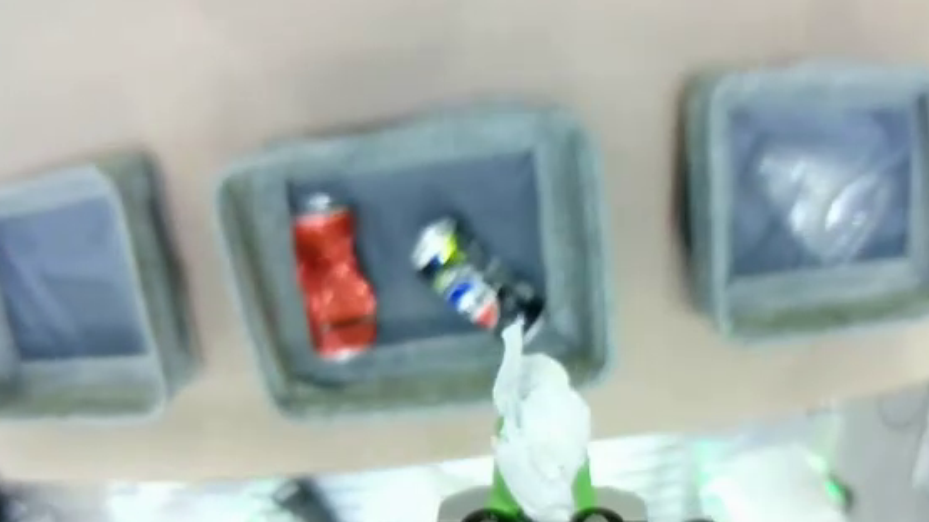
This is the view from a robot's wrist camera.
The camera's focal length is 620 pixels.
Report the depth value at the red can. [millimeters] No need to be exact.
Approximately 484 millimetres.
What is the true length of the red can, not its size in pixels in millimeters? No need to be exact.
It measures roughly 136 millimetres.
